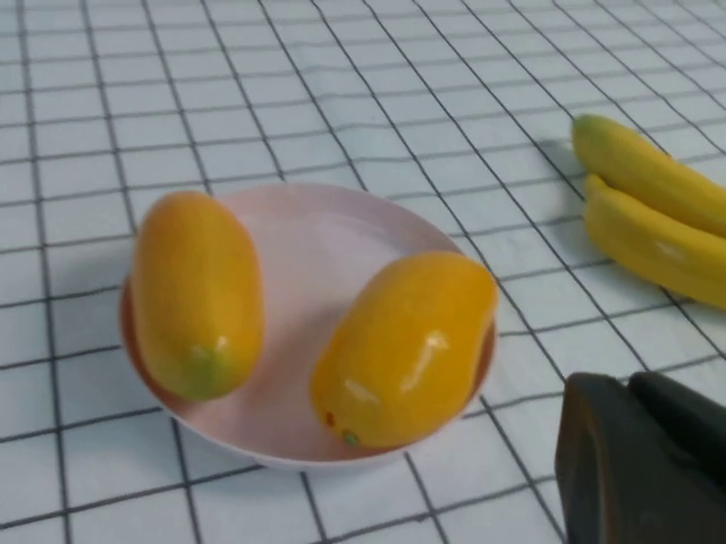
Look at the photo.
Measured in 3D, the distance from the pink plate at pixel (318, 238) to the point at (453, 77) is 23.0 centimetres.
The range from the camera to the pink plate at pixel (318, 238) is 40.9 centimetres.
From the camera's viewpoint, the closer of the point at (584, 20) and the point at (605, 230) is the point at (605, 230).
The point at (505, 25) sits 63.2 centimetres from the camera.
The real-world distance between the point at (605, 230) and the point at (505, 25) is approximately 30.2 centimetres.
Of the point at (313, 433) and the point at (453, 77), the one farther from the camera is the point at (453, 77).
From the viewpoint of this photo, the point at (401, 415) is 28.1 centimetres away.
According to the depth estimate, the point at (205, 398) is 29.8 centimetres from the camera.
